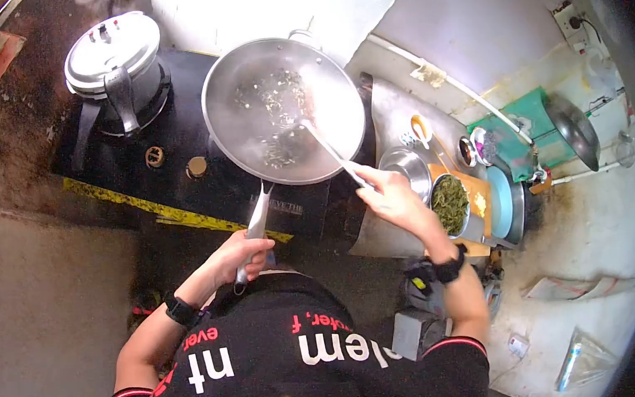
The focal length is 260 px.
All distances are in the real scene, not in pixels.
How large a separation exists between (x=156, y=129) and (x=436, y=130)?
858mm

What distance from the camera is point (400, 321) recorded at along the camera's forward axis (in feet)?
4.685

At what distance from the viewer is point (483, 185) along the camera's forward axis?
818mm

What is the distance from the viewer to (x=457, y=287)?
0.316 metres

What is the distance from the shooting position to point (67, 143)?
38.2 cm

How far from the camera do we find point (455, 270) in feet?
1.036

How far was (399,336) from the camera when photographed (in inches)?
55.86

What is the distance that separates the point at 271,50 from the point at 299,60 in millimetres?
74

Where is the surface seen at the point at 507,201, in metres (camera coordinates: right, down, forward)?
(0.945, 0.024, 0.986)

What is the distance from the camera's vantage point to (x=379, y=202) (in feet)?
1.185

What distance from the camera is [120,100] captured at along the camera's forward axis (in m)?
0.299

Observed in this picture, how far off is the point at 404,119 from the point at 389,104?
66mm

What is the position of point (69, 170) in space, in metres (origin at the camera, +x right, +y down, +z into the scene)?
(-0.610, -0.068, 0.405)

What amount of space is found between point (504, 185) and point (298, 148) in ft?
3.525

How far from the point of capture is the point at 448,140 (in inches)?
31.34

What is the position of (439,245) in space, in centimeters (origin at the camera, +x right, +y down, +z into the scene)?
(17.1, 6.4, 31.8)
